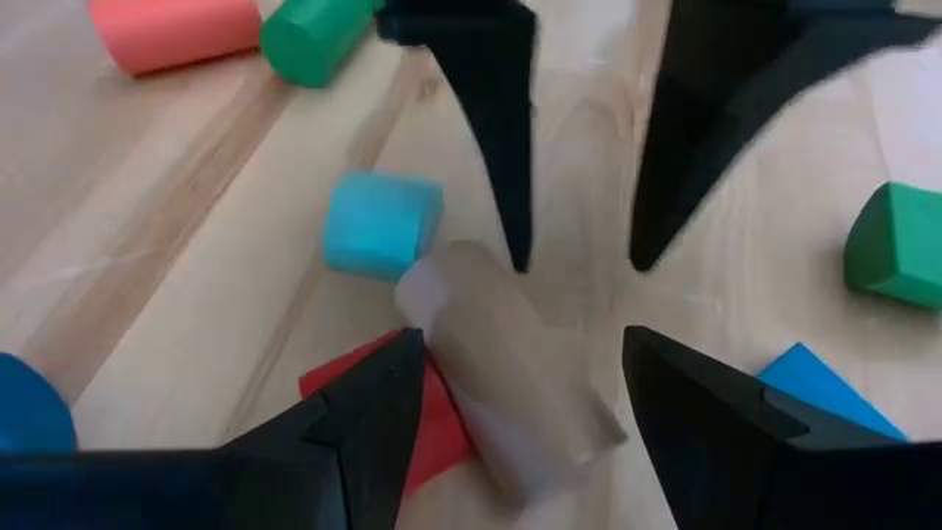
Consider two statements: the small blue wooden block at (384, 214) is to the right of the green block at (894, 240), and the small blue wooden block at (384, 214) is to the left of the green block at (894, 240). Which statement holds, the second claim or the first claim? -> the second claim
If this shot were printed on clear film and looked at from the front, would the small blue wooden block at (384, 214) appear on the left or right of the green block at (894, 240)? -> left
